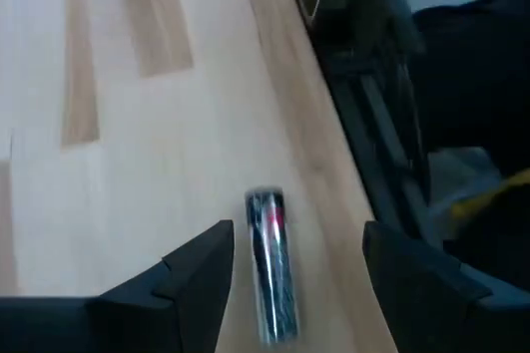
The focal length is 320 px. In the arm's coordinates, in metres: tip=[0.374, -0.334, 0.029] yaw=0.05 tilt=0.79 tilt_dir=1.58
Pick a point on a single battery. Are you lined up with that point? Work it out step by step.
Single battery: at (272, 264)
Going straight down, the gripper lands at: (296, 247)
Gap right in the image ≈ -0.009 m
Gap up in the image ≈ -0.008 m
Image right, in the arm's axes = (cos(yaw), sin(yaw)) = (cos(0.05), sin(0.05)) = (0.999, 0.050)
Image up, in the arm's axes = (-sin(yaw), cos(yaw)) = (-0.050, 0.999)
Move = gap right × image right + gap up × image up = -0.009 × (0.999, 0.050) + (-0.008) × (-0.050, 0.999) = (-0.009, -0.008) m
Goal = tip + move = (0.374, -0.334) + (-0.009, -0.008) = (0.365, -0.342) m
Distance to move = √((-0.009)² + (-0.008)²) = 0.012 m
Lined up (within 0.02 m)? 0.012 < 0.02, so yes
